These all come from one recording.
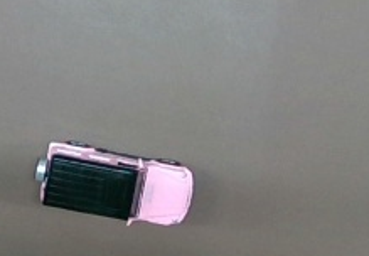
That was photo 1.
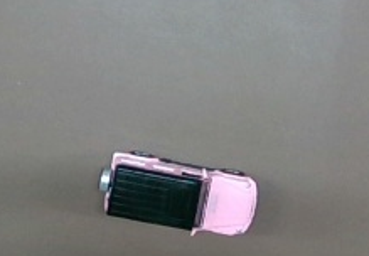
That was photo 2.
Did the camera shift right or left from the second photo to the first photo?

right

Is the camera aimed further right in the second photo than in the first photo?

no

